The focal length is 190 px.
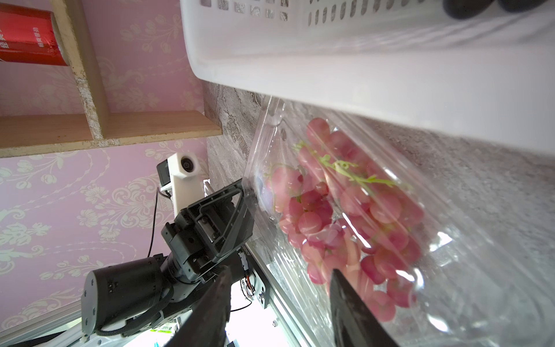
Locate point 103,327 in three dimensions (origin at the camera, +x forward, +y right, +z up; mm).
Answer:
(193, -173, -146)

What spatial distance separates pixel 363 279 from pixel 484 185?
87mm

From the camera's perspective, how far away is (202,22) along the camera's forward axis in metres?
0.15

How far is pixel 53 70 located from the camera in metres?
0.39

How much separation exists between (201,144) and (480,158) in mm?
618

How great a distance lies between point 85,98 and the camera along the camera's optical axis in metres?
0.29

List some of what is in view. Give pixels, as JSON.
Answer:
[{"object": "clear container", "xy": [266, 141]}]

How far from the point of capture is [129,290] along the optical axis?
210 millimetres

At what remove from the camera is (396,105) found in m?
0.04

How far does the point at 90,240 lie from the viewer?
1.776ft

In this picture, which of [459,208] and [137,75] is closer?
[459,208]

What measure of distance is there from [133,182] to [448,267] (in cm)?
66.9

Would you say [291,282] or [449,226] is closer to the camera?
[449,226]

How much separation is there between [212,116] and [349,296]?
474 mm

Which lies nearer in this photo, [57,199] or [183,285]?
[183,285]

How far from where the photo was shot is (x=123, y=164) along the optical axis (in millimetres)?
520

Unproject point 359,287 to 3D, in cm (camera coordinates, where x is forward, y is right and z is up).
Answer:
(13.0, 5.5, -7.3)

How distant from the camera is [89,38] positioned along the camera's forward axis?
37.5cm
